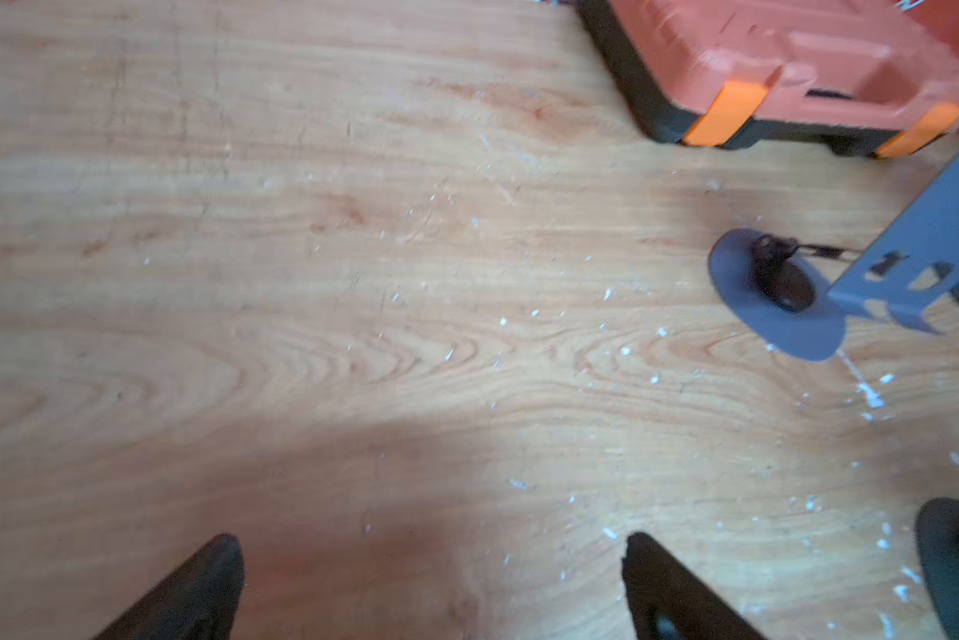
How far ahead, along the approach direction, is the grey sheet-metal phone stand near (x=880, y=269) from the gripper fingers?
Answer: 10.7 cm.
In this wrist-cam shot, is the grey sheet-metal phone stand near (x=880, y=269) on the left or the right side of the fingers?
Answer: Right.
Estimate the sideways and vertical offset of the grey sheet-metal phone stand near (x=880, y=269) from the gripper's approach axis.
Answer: Right by 20.6 cm; up by 3.3 cm.
